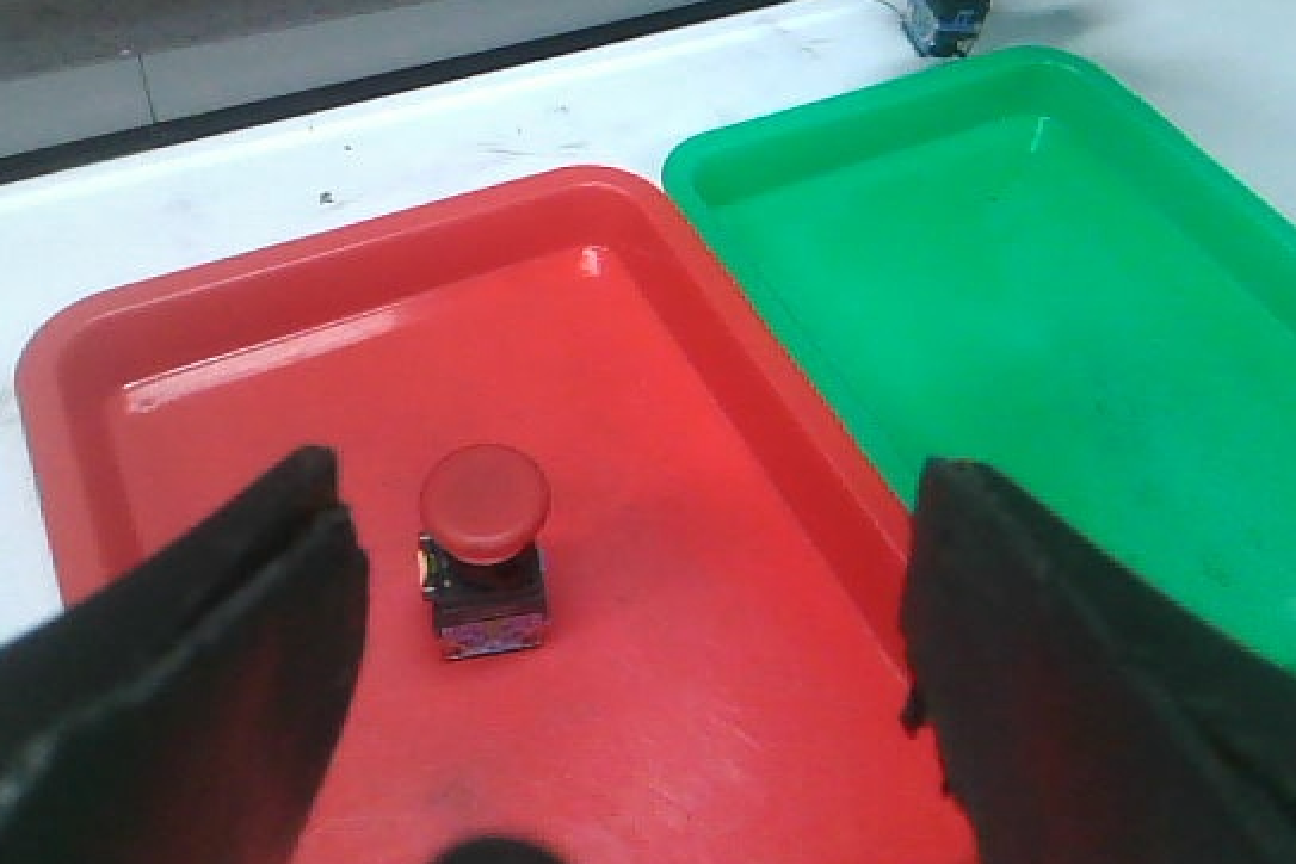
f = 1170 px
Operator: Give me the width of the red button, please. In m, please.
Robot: 0.036 meters
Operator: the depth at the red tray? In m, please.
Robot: 0.377 meters
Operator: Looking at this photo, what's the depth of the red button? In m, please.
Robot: 0.344 meters
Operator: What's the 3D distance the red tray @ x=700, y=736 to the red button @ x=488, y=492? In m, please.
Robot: 0.110 meters
